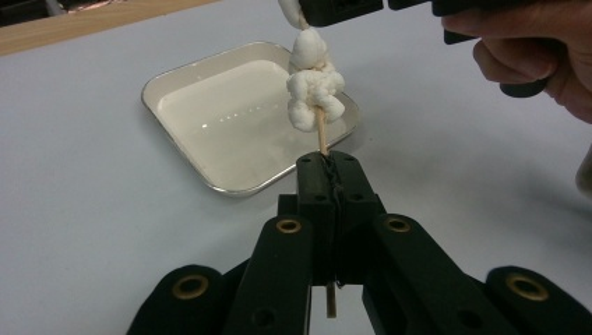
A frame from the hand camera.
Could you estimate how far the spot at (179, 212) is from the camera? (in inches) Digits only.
8.4
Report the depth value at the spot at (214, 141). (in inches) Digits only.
10.0
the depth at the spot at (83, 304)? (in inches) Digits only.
6.8
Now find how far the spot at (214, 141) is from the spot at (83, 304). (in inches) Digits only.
5.5
